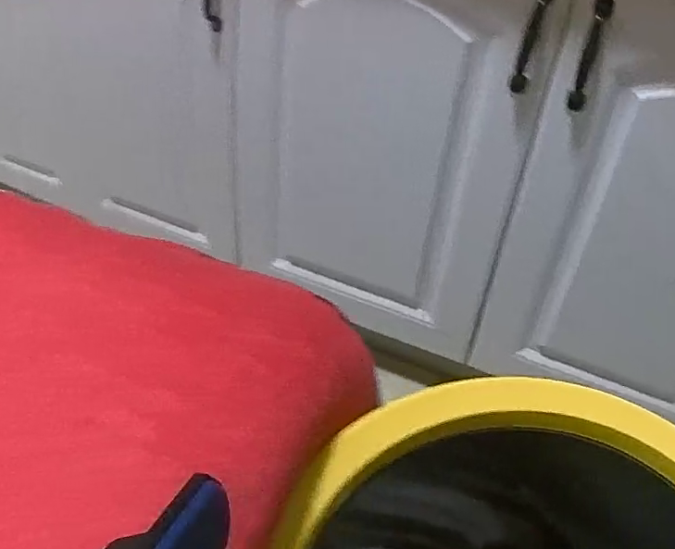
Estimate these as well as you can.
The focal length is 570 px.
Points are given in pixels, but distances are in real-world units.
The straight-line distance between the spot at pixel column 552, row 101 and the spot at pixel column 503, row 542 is 435 mm.
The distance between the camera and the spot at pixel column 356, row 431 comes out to 259 mm.
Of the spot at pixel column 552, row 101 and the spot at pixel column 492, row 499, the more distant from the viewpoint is the spot at pixel column 552, row 101.
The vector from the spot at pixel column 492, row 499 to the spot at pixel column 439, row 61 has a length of 458 mm.
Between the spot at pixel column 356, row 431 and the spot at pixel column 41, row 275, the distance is 171 mm.
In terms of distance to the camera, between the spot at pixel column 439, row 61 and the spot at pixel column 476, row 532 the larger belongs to the spot at pixel column 439, row 61.
